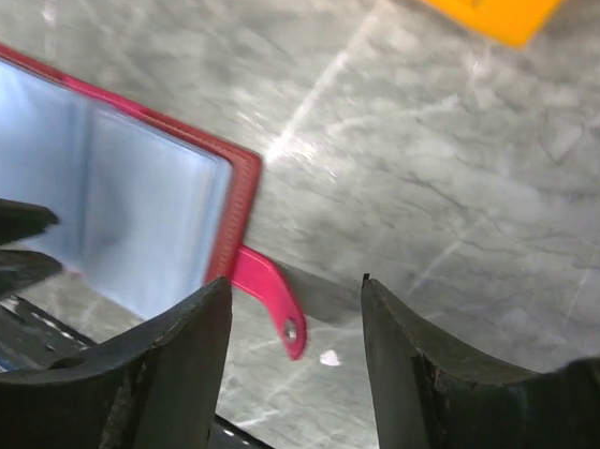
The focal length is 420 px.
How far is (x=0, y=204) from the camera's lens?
0.563ft

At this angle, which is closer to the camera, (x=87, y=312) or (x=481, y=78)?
(x=481, y=78)

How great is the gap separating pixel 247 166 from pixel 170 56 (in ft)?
0.179

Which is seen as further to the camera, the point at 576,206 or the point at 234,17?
the point at 234,17

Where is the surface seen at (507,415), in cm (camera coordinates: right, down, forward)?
(2.2, 2.0, 4.3)

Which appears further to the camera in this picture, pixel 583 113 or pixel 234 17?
pixel 234 17

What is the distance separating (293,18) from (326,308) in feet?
0.375

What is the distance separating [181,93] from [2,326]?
222 mm

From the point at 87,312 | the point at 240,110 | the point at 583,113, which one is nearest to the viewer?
the point at 583,113

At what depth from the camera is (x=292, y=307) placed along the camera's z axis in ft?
0.598

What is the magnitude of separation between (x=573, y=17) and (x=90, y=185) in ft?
0.665

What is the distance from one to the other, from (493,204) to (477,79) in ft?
0.136

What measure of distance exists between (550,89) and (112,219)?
19.1 centimetres

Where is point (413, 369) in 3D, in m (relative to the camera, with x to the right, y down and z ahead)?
(0.019, 0.025, 0.071)

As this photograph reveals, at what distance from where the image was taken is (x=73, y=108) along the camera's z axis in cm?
19.4

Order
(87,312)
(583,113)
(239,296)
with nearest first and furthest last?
1. (583,113)
2. (239,296)
3. (87,312)

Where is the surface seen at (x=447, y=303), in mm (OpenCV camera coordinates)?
(57, 31, 160)

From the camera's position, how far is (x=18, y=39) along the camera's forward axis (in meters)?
0.201

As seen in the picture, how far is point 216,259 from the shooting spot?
7.51 inches

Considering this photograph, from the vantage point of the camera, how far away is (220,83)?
0.168 m

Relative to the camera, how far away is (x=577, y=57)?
122 millimetres

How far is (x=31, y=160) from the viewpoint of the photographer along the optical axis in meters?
0.213

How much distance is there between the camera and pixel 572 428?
3.3cm
